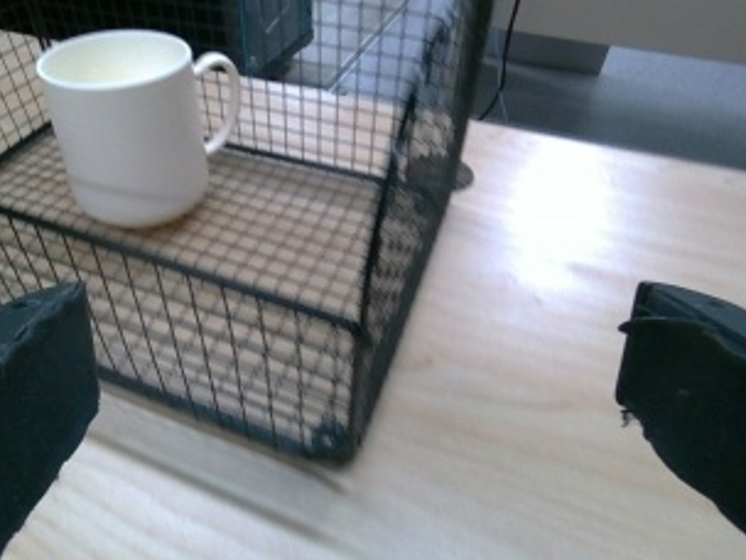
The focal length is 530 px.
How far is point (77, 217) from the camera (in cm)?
35.3
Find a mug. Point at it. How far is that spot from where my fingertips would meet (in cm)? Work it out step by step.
Where the fingertips would meet: pixel (352, 306), depth: about 11.2 cm
Mug: pixel (136, 124), depth: about 27.4 cm
Ahead = object depth - fingertip depth = 27.4 - 11.2 = 16.2 cm
Right of the fingertips: about -9.8 cm
Down from the fingertips: about -8.2 cm
Distance = sqrt(ahead^2 + right^2 + down^2) = sqrt(16.2^2 + (-9.8)^2 + (-8.2)^2) = 20.6 cm
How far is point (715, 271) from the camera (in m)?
0.31
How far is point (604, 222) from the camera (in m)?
0.34
